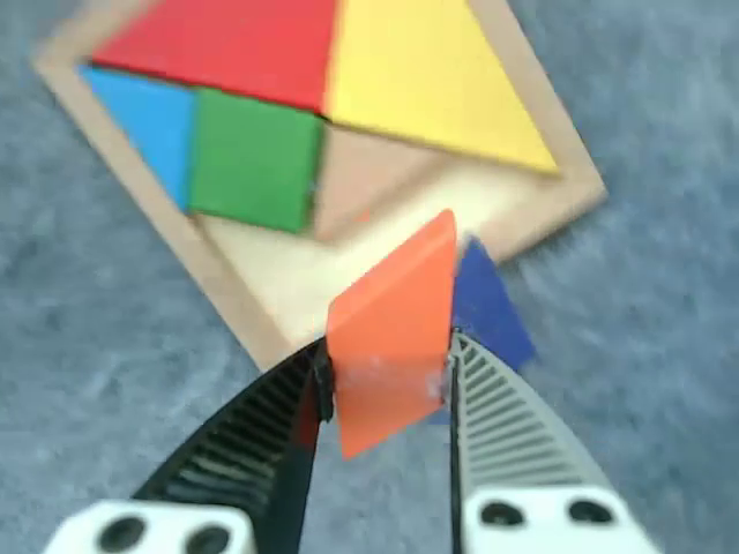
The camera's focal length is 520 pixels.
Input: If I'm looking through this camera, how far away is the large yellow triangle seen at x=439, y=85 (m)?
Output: 0.145 metres
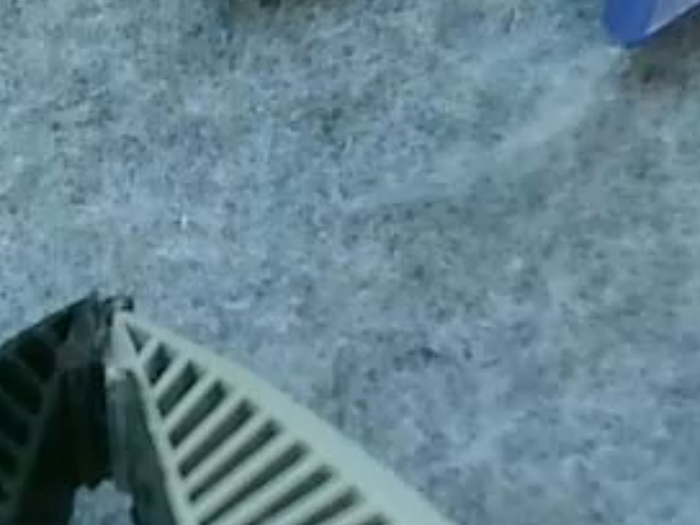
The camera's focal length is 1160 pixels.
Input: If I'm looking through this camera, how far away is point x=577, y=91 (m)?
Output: 0.131 metres
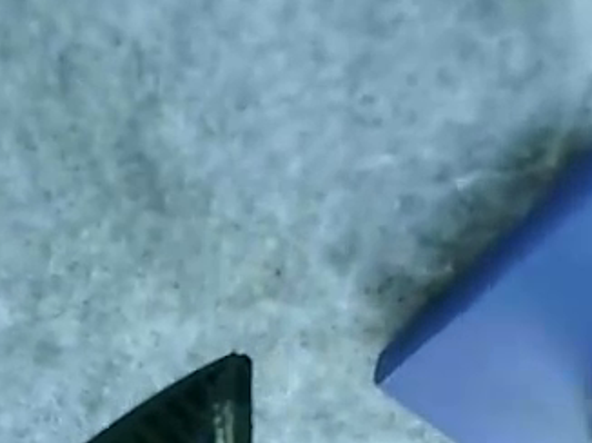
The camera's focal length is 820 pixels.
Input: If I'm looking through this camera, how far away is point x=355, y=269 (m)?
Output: 0.117 metres
